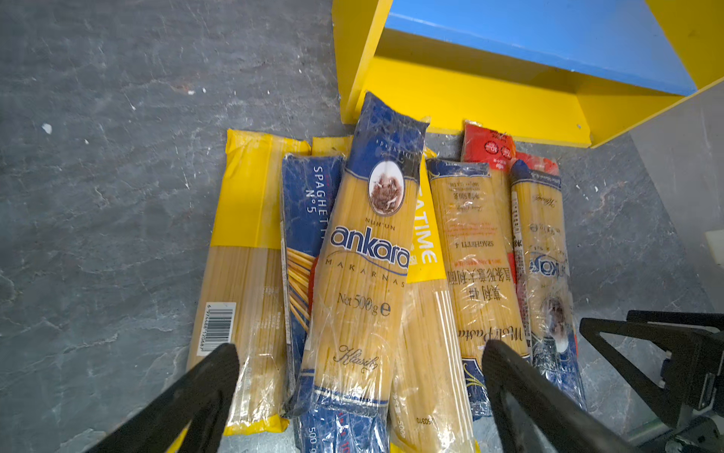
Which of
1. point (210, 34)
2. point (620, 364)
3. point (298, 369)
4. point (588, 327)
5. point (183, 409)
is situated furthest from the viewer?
point (210, 34)

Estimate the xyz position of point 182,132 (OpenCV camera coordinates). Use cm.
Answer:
(-20.0, -8.5, 28.2)

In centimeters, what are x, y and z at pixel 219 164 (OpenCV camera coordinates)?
(-15.9, -5.3, 28.3)

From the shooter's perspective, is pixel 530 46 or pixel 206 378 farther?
pixel 530 46

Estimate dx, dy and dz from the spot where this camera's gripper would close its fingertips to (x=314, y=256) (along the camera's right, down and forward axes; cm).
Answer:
(-4.1, -1.7, 12.8)

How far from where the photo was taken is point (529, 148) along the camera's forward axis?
44.3cm

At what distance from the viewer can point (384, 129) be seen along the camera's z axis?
0.862 feet

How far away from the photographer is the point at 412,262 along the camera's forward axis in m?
0.251

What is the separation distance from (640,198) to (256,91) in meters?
0.710

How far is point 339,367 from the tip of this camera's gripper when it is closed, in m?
0.099

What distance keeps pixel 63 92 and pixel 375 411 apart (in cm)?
41.0

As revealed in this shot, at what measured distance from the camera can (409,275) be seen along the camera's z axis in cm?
24.6

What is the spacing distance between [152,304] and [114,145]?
0.517 ft

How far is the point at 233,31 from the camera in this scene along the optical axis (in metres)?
0.342

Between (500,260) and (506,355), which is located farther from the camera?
(500,260)

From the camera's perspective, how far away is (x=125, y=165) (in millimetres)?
256

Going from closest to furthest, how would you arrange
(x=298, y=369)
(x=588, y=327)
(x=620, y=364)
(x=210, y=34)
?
1. (x=298, y=369)
2. (x=620, y=364)
3. (x=588, y=327)
4. (x=210, y=34)

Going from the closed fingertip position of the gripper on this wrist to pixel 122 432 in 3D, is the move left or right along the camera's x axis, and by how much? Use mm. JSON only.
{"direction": "left", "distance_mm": 53}

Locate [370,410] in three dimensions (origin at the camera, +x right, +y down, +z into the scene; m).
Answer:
(0.006, 0.129, 0.179)

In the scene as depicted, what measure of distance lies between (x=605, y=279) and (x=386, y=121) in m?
0.426

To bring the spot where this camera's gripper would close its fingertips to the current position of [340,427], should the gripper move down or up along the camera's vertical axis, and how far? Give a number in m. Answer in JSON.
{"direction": "down", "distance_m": 0.100}

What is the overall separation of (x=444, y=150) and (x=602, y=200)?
325 mm

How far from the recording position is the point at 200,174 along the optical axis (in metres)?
0.273

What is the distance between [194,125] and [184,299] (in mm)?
179

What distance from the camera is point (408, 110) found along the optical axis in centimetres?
37.6

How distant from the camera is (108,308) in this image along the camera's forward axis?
0.218 meters

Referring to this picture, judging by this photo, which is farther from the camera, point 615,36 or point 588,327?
point 615,36
